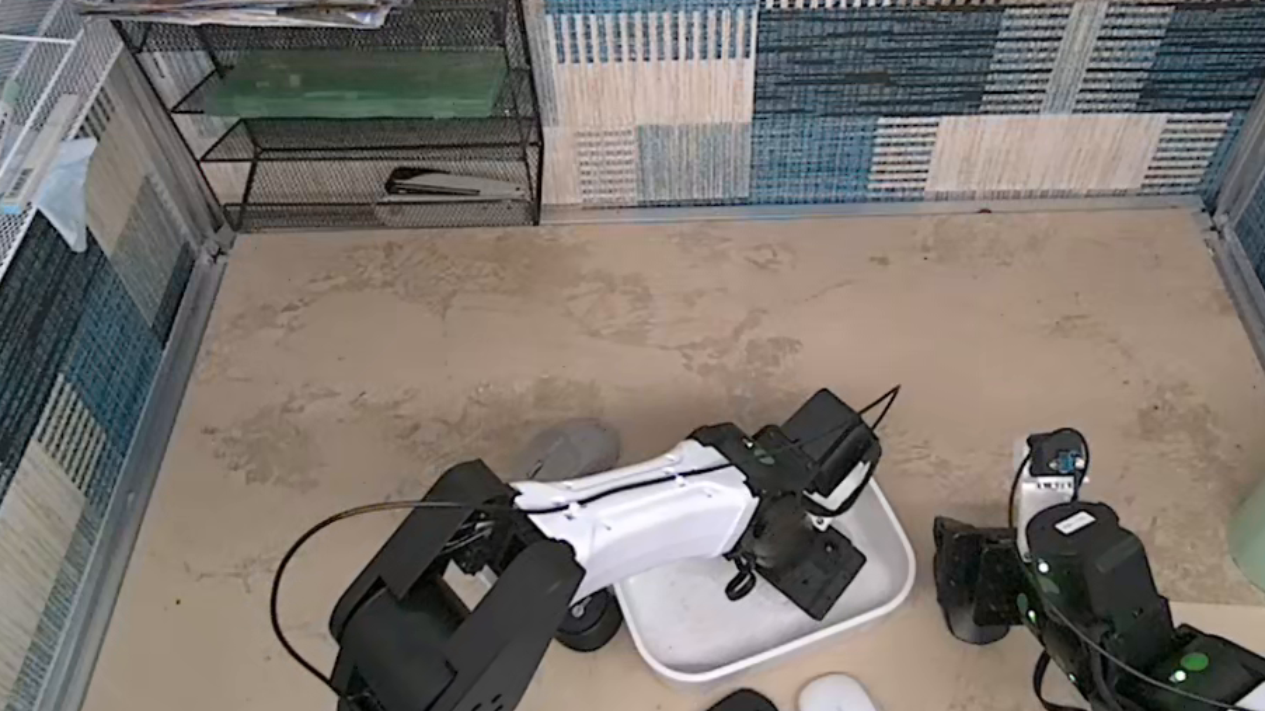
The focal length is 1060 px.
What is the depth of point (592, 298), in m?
1.155
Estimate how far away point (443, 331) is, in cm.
112.7
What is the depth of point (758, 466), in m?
0.701
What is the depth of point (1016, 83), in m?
1.148
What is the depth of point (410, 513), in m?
0.553
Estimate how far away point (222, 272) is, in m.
1.195
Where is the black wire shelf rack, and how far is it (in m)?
(347, 61), 1.093 m
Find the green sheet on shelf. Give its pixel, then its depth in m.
(244, 84), 1.013 m
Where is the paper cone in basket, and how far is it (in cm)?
(61, 170), 80.1 cm
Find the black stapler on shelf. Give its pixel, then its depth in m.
(403, 177), 1.125 m
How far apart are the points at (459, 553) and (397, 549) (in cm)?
3.2
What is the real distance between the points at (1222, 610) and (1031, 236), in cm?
45.3
